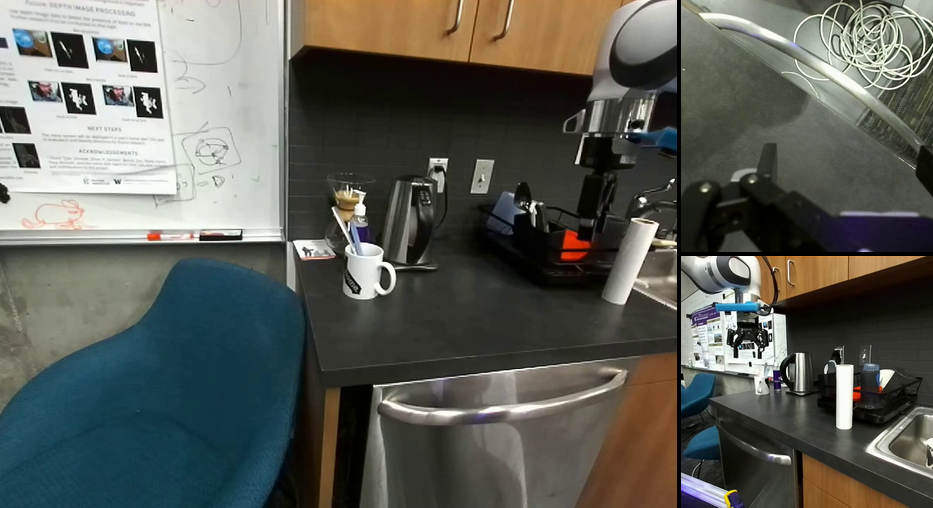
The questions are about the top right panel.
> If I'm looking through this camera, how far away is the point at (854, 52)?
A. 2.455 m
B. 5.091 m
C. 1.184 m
C.
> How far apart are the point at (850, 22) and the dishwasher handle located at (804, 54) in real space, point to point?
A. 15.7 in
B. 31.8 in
B.
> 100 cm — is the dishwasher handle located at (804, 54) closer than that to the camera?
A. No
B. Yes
B.
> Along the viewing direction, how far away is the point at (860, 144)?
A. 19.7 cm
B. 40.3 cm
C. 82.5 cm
B.
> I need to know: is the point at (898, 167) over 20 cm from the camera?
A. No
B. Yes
B.
